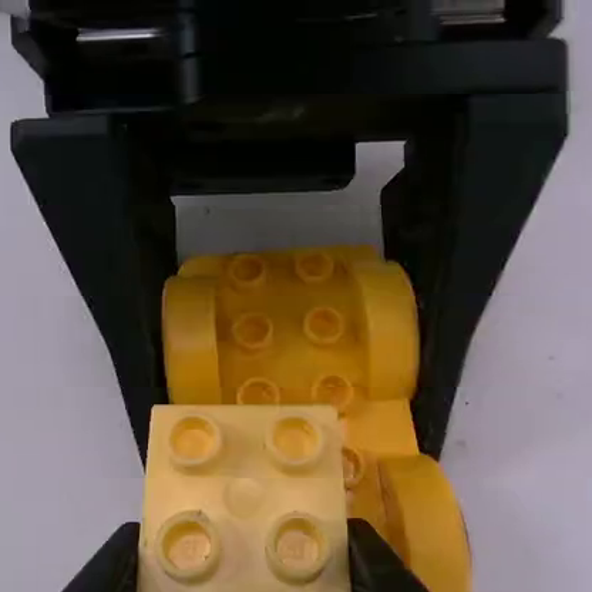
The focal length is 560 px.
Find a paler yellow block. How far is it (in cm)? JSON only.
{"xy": [242, 579], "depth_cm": 8.2}
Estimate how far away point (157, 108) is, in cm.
9.9
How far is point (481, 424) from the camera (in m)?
0.146
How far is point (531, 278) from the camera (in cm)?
16.6
